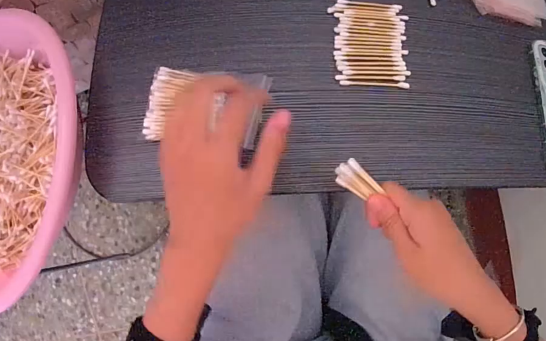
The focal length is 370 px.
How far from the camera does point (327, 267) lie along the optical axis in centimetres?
42.7

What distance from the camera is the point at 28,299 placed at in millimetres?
781

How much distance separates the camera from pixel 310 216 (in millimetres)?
394

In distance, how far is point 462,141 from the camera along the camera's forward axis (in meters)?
0.335

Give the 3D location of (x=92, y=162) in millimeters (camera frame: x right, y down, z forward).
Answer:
(-186, -13, 351)

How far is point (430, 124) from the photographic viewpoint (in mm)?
339

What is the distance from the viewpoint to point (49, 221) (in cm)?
28.8

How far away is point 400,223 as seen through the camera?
0.274m

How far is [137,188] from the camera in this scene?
0.339m

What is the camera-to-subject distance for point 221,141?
25.0 centimetres

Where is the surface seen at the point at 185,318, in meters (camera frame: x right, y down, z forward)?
(-0.070, 0.110, 0.264)

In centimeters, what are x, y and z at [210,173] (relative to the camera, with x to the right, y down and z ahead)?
(-4.2, 0.2, 25.0)

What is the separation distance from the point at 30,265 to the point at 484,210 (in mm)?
827
